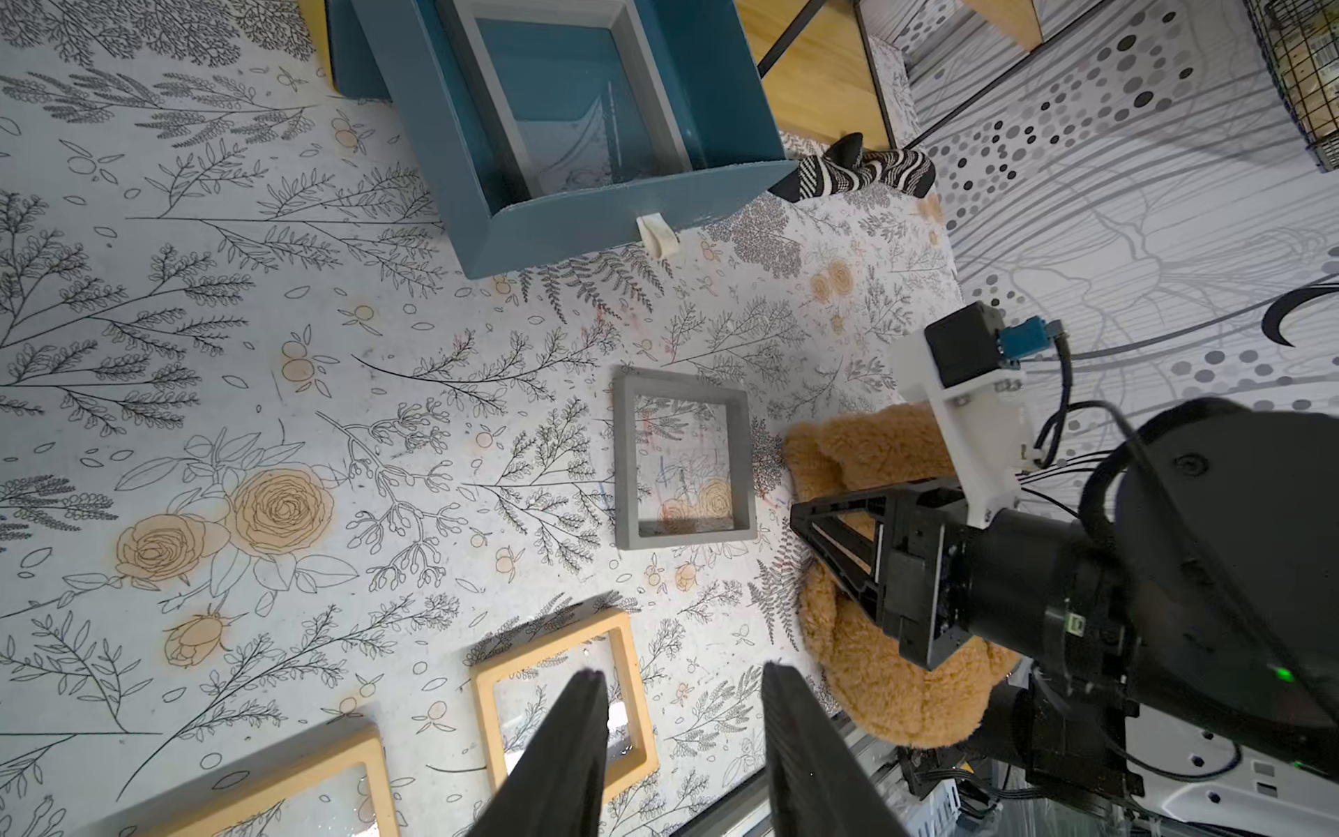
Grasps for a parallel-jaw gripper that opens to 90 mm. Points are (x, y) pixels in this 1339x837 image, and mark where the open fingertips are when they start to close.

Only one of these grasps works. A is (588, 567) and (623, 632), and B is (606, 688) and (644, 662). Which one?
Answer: B

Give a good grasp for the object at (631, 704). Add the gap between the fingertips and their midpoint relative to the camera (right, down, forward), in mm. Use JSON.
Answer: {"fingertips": [[596, 676], [640, 610]], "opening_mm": 46, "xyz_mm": [-38, 133, 302]}

